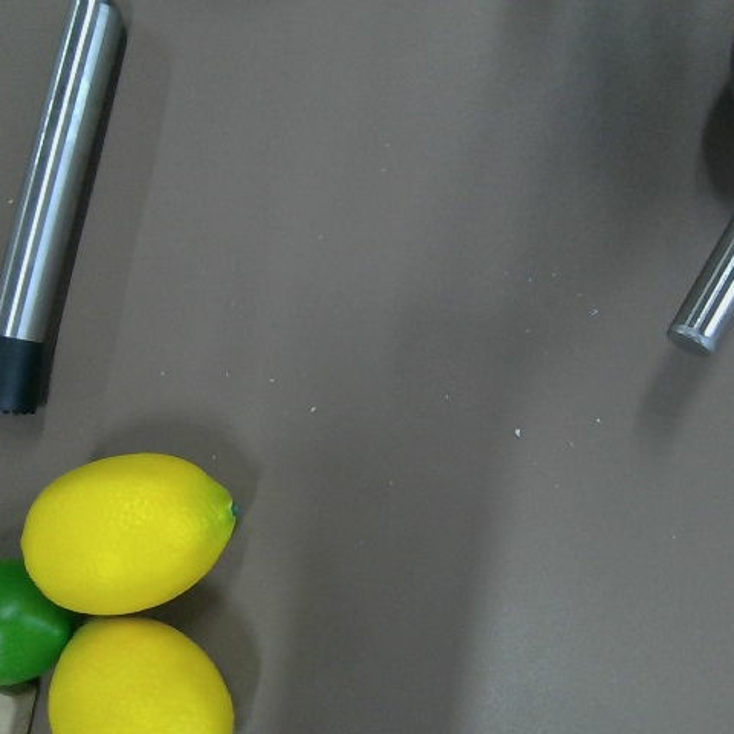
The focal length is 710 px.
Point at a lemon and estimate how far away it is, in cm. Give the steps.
Position in the image: (127, 528)
Opposite edges: (104, 460), (153, 605)
Apparent size = √((153 − 104)² + (605 − 460)²) = 153 px
True size ≈ 6.4 cm
Distance from the camera = focal length × true size ÷ apparent size = 710 × 6.4 ÷ 153 = 29.7 cm
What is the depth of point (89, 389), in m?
0.349
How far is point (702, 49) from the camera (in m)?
0.328
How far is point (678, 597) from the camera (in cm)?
31.7
